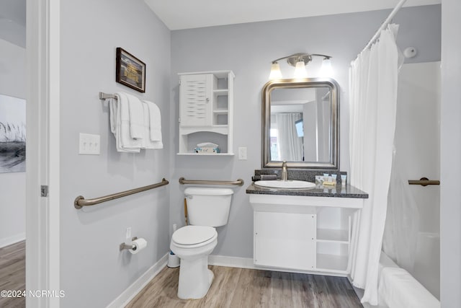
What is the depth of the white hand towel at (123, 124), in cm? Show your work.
Edges: (114, 99), (130, 152)
Actual size ≈ 38.7 cm
Size in the image = sqrt((130 - 114)^2 + (152 - 99)^2) = 55 px
Focal length ≈ 240 px
Depth = focal length * actual size / size in the image = 240 * 38.7 / 55 = 168.9 cm
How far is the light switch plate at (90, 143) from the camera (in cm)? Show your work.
Edges: (89, 133), (89, 154)
Actual size ≈ 13.2 cm
Size in the image = 154 - 133 = 21 px
Depth = focal length * actual size / size in the image = 240 * 13.2 / 21 = 150.9 cm
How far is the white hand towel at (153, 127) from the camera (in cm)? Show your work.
Edges: (152, 102), (152, 149)
Actual size ≈ 37.3 cm
Size in the image = 149 - 102 = 47 px
Depth = focal length * actual size / size in the image = 240 * 37.3 / 47 = 190.5 cm
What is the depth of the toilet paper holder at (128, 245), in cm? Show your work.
Edges: (119, 245), (136, 245)
Actual size ≈ 12.7 cm
Size in the image = 136 - 119 = 17 px
Depth = focal length * actual size / size in the image = 240 * 12.7 / 17 = 179.3 cm
